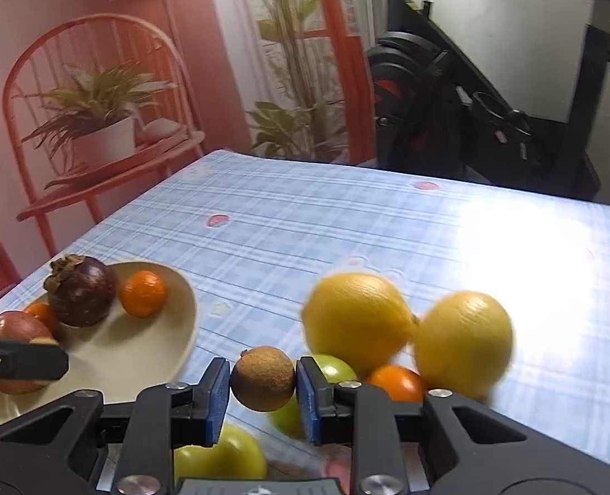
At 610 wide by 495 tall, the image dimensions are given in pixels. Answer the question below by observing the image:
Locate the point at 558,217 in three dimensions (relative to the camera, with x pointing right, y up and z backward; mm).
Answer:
(239, 30, -338)

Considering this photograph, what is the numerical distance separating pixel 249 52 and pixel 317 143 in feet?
1.029

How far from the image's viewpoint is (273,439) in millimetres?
209

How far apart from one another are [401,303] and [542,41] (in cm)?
118.9

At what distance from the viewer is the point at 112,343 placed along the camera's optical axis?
0.290 metres

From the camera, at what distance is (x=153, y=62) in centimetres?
80.7

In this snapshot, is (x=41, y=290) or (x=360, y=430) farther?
(x=41, y=290)

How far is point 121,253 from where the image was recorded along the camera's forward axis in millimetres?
419

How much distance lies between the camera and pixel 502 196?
1.259 feet

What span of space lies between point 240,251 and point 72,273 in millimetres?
152

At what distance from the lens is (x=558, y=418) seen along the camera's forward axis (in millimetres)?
184

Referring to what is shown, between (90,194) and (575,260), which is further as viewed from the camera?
(90,194)

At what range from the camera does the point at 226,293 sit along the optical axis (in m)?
0.329

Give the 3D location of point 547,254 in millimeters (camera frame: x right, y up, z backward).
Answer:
(199, -4, -298)

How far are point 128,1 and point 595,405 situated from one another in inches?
38.34

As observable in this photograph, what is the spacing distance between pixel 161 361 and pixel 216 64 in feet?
2.659

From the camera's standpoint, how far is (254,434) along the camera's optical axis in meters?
0.215

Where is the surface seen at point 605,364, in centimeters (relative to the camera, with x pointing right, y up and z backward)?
(19.0, -6.9, -20.2)

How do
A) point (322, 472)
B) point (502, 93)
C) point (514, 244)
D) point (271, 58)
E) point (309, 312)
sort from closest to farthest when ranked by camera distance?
point (322, 472) → point (309, 312) → point (514, 244) → point (271, 58) → point (502, 93)

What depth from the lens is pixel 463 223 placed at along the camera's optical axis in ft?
1.165

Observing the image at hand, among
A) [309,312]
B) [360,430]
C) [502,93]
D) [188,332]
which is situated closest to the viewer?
[360,430]

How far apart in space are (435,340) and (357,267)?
0.453 ft

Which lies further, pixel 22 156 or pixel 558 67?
pixel 558 67
